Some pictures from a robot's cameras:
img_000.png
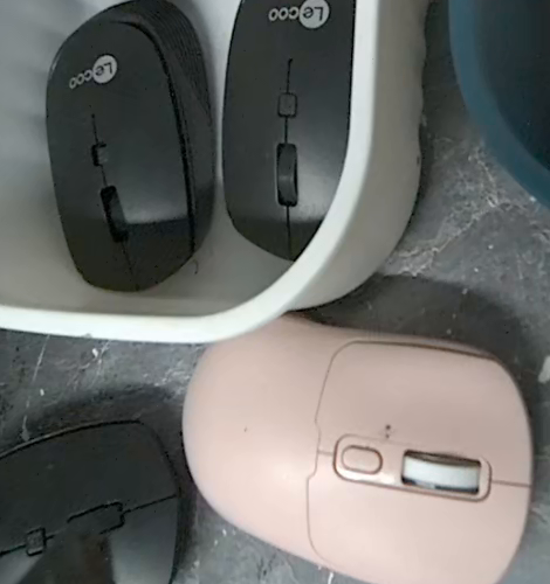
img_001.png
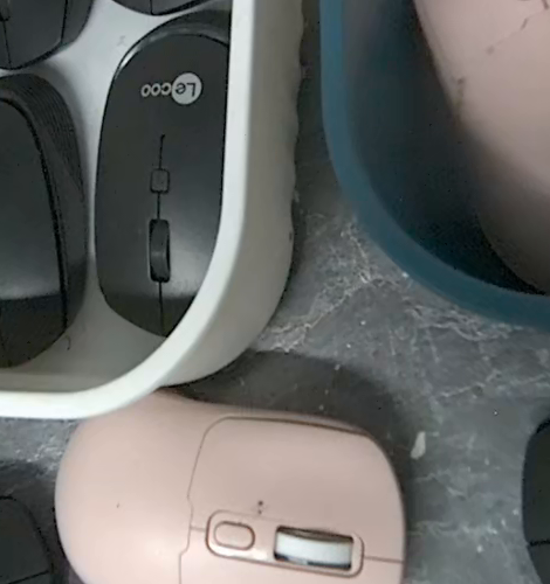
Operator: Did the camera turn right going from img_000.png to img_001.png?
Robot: Yes.
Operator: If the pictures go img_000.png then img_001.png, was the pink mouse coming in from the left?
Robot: No.
